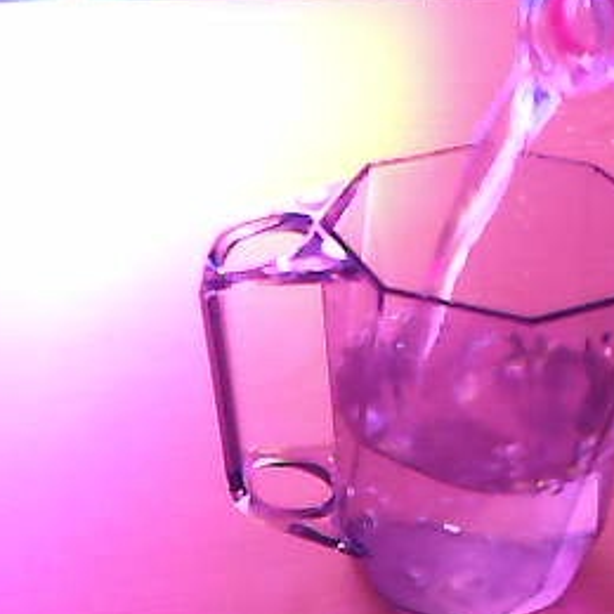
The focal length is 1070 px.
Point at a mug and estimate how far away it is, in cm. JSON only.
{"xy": [430, 430], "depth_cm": 23.9}
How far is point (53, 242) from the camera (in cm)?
43.9
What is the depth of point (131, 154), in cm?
51.0
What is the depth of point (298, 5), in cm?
70.5
